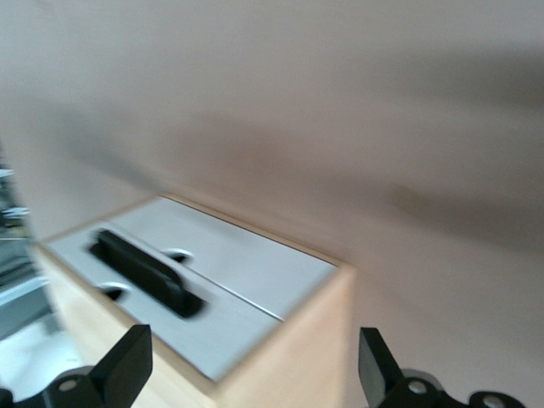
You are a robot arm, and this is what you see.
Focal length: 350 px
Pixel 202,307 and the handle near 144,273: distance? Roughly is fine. Looks like 7 cm.
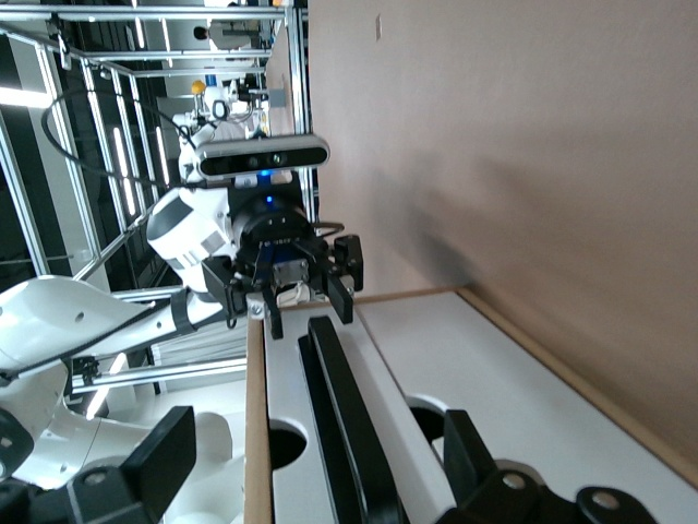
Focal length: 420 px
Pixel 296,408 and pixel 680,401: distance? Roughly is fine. Looks like 19 cm.
